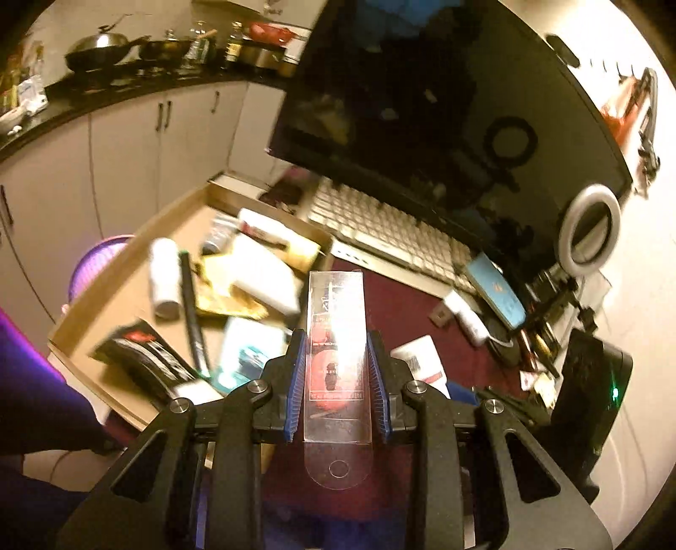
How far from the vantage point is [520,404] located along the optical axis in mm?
171

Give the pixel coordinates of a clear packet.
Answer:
(337,339)

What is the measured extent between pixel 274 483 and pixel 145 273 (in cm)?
24.2

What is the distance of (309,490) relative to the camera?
6.46 inches

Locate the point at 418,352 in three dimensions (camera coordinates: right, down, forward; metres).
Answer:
(0.059, 0.053, 0.172)

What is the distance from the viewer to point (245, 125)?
1.430 m

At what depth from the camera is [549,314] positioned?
0.457 metres

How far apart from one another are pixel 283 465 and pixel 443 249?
0.444 meters

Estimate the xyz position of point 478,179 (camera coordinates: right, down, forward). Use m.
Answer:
(0.265, -0.181, 0.406)

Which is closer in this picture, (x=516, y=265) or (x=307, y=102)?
(x=307, y=102)

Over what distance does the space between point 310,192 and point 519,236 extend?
18.27 inches

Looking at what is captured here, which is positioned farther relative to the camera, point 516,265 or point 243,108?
point 243,108

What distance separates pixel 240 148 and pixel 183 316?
169.2cm

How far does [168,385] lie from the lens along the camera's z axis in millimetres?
135

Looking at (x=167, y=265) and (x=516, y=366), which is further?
(x=516, y=366)

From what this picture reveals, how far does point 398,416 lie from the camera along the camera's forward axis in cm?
6.7

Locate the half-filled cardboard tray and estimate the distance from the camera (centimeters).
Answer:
(127,296), 20.1 centimeters

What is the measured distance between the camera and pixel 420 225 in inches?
18.98

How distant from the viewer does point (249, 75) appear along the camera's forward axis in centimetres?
117.8
